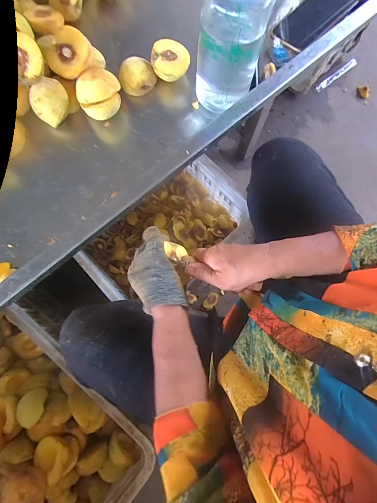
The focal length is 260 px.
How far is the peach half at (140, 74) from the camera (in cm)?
46.5
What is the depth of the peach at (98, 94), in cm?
44.3
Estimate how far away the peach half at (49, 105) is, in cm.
44.0
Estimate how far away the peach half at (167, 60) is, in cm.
46.4
